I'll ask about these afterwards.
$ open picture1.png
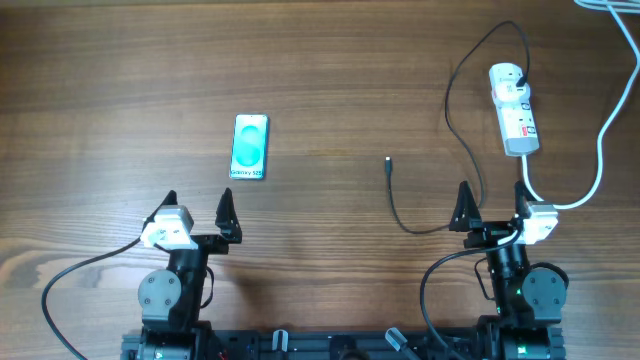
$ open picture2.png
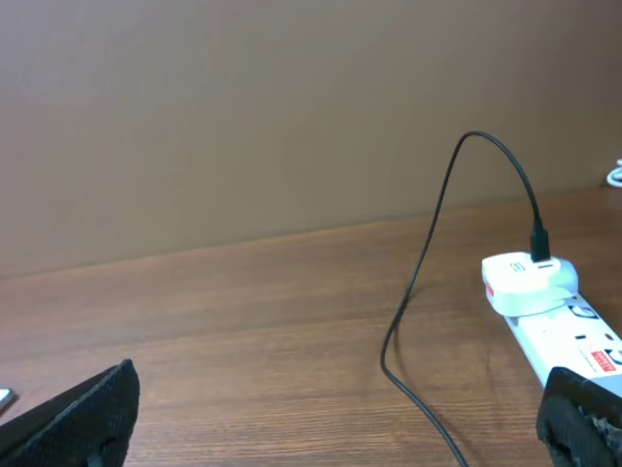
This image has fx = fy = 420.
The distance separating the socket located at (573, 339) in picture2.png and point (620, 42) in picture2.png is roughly 41.3cm.
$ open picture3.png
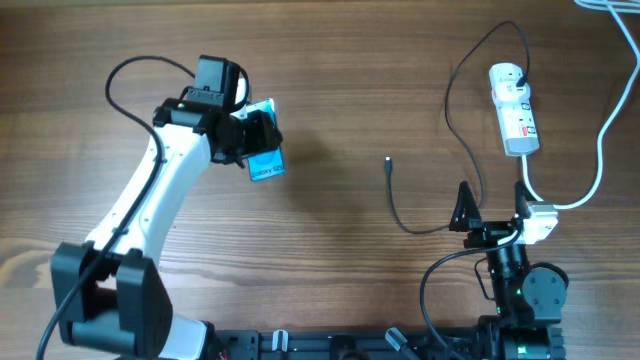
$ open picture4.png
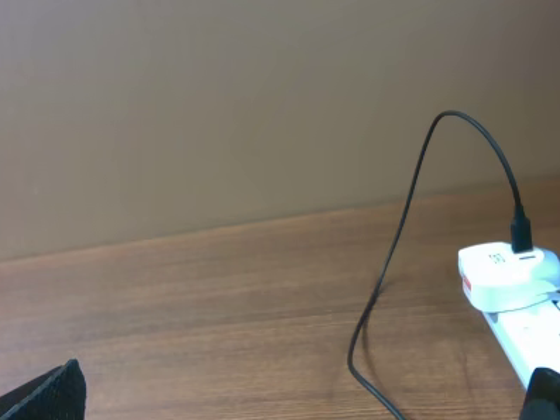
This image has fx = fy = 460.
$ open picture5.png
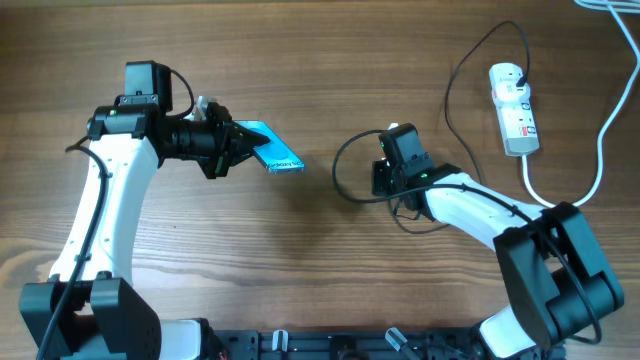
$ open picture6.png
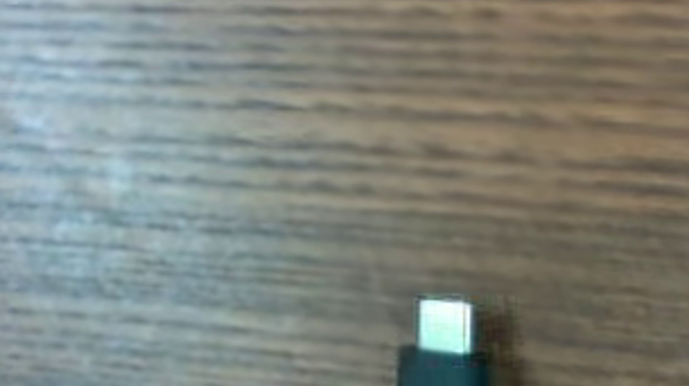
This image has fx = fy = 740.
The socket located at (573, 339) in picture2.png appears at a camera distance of 29.4cm.
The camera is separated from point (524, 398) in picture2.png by 29.0cm.
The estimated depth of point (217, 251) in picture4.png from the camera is 58.8cm.
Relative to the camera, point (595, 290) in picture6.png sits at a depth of 9.1cm.
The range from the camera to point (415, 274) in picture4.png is 44.4cm.
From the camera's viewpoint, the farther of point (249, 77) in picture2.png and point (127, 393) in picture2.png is point (249, 77) in picture2.png.
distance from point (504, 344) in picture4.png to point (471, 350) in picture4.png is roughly 2.4cm
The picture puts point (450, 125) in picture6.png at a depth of 9.9cm.
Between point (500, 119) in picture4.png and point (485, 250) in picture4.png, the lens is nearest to point (485, 250) in picture4.png.
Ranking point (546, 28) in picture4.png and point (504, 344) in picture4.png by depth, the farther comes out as point (546, 28) in picture4.png.
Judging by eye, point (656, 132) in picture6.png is 9.2cm from the camera.
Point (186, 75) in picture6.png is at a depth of 11.1cm.
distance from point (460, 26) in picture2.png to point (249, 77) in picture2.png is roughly 27.8cm
